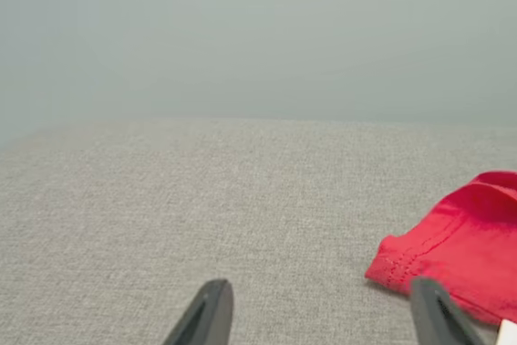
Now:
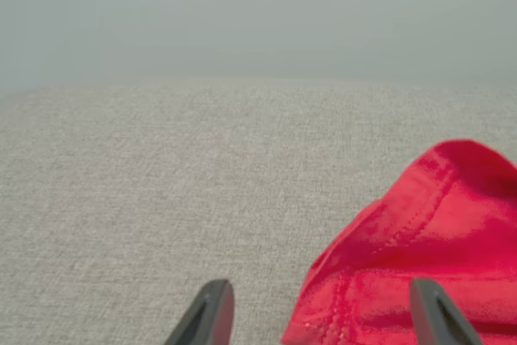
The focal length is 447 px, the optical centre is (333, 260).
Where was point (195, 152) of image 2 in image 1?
[208, 184]
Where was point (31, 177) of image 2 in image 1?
[66, 204]
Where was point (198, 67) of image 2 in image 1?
[202, 107]
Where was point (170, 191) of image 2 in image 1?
[188, 215]
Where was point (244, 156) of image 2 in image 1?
[251, 187]
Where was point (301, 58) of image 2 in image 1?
[297, 100]
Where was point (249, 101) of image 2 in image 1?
[253, 140]
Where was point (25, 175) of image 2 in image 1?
[60, 202]
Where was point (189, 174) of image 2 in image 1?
[204, 202]
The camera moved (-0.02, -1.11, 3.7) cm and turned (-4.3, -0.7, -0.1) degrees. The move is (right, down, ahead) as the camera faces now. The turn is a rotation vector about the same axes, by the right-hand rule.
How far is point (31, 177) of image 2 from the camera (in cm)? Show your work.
Match in image 1: (66, 204)
Lens distortion: too large to triangulate
Estimated depth ≈ 23.5 cm
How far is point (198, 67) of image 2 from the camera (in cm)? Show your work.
Match in image 1: (202, 107)
Lens distortion: small
Corrected for the turn = (202, 107) rotated by (4.3, 0.7, 0.1) degrees = (204, 69)
Parallax in x = 204 - 198 = 6 px, too small to triangulate
Estimated depth ≈ 62.2 cm
